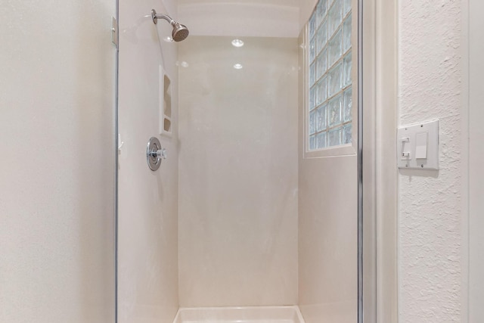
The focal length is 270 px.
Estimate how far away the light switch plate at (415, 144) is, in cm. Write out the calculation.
Edges: (418, 123), (418, 169)
Actual size ≈ 10.6 cm
Apparent size = 169 - 123 = 46 px
Distance from the camera = focal length * actual size / apparent size = 270 * 10.6 / 46 = 62.2 cm
